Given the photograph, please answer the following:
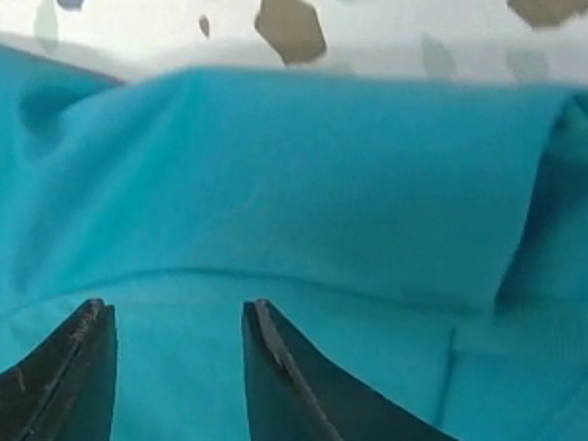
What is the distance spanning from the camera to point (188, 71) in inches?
7.56

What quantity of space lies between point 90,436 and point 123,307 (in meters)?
0.112

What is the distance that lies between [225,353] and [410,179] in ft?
0.259

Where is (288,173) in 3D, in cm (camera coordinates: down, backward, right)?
(-1.1, -18.3, -0.2)

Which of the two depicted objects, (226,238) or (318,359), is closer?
(318,359)

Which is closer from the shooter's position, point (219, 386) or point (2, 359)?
point (219, 386)

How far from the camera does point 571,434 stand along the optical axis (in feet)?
0.616

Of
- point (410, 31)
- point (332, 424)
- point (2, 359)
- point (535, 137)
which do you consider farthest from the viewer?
point (2, 359)

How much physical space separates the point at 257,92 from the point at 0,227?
0.092 meters

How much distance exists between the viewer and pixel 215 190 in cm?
19.0

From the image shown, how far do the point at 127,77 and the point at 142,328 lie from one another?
7.5 centimetres

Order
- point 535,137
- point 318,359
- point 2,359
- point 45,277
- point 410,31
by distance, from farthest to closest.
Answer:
point 2,359 > point 45,277 > point 410,31 > point 535,137 > point 318,359

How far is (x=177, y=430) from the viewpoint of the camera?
0.737 feet

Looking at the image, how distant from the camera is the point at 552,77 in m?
0.175

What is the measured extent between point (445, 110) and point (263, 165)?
44 mm

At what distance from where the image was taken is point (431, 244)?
0.174 meters

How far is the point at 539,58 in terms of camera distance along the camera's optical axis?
0.573 feet

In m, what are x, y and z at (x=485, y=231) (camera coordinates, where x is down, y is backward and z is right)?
(0.002, -0.169, 0.040)

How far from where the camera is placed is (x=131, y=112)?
0.641 feet

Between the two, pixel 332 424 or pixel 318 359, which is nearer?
pixel 332 424

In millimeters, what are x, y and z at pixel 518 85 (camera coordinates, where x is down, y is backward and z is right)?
(-30, -174, 48)

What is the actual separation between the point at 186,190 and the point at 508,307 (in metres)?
0.082

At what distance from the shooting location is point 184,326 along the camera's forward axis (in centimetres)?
21.8
